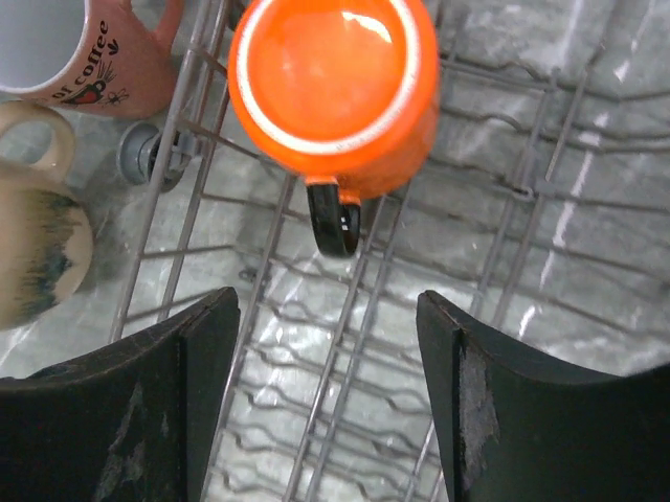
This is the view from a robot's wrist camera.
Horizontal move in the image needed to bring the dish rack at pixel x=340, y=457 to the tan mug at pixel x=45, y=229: left.
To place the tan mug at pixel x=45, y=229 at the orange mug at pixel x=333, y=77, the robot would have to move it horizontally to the right in the image.
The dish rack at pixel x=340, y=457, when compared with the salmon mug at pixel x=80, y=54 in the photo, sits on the right.
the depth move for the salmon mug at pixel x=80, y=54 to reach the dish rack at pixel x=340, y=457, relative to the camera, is farther
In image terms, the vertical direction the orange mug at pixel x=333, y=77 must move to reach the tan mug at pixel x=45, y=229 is down.
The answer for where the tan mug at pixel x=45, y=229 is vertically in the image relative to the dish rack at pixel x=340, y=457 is up.
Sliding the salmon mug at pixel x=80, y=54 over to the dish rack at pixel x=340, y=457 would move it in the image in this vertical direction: down.
